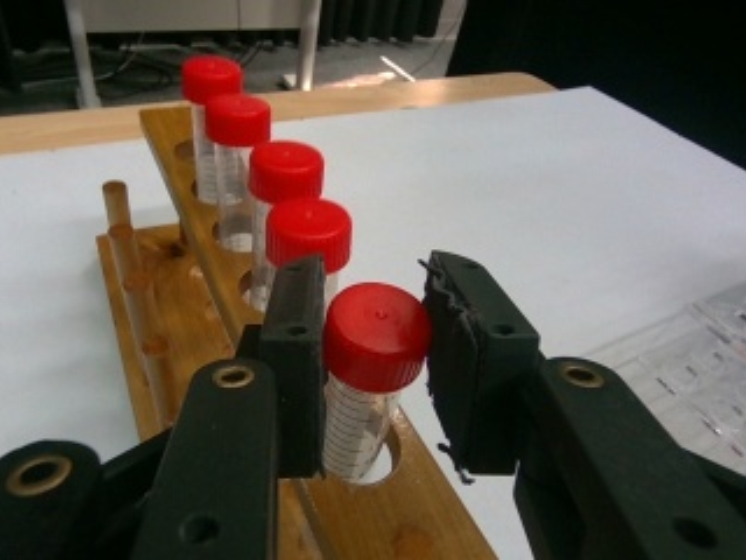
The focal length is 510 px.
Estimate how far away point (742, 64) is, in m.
0.944
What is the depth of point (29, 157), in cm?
34.7
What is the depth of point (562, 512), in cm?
6.7
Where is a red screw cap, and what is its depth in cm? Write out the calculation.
Position in the image: (210, 73)
Endpoints: (183, 80), (241, 80)
Size in the image = 241 - 183 = 58 px
Physical size ≈ 2.0 cm
Depth = focal length × physical size / size in the image = 510 × 2.0 / 58 = 17.6 cm
